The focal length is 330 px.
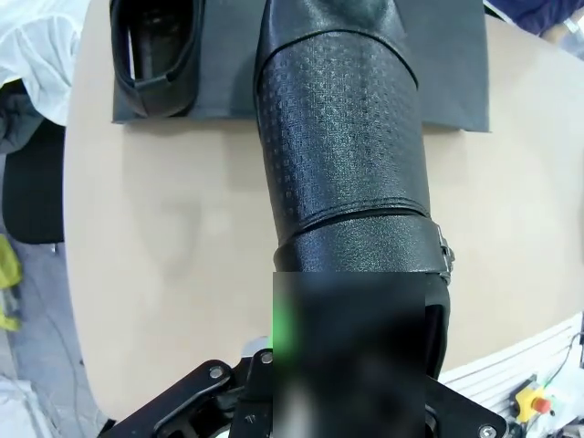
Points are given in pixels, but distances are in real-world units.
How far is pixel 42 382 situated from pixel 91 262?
1332mm

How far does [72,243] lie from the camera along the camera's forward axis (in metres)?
0.319

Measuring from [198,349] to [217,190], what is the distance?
0.182m

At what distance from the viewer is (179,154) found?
34.6 cm

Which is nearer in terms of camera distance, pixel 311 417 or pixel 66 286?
pixel 311 417

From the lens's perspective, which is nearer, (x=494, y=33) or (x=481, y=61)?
(x=481, y=61)

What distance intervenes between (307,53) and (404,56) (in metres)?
0.046

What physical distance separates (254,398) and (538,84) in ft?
2.279

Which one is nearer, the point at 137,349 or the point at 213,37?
the point at 213,37

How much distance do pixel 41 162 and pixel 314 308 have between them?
98.0cm

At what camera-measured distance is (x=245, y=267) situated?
1.182 feet

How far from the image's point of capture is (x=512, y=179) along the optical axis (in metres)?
0.444

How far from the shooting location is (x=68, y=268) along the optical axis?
0.317m

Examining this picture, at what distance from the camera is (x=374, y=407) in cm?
8.0

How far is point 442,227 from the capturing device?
1.355 ft

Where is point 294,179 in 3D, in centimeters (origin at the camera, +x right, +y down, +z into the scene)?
(0.0, -1.6, 11.4)

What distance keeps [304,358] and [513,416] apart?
0.869 metres

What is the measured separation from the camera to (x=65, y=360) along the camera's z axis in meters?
1.077

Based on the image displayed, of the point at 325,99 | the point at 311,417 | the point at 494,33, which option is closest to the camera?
the point at 311,417

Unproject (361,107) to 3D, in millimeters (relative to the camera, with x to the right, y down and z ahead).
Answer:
(24, -42, 112)

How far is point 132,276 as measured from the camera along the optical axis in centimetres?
33.4

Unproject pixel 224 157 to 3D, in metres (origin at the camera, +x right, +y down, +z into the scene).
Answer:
(-0.079, -0.075, 0.357)

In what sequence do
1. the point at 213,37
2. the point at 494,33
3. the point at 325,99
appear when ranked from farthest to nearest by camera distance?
1. the point at 494,33
2. the point at 213,37
3. the point at 325,99
